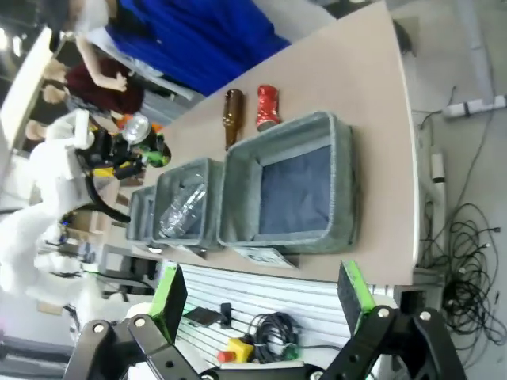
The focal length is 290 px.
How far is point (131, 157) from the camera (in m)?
0.572
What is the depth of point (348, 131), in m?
0.482
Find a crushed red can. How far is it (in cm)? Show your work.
Position in the image: (268, 118)
Endpoints: (257, 107), (277, 107)
Size in pixels = 277 - 257 = 20 px
Physical size: about 4.9 cm
Depth = focal length * physical size / size in pixels = 290 * 4.9 / 20 = 71.0 cm
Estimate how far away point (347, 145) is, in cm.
46.3
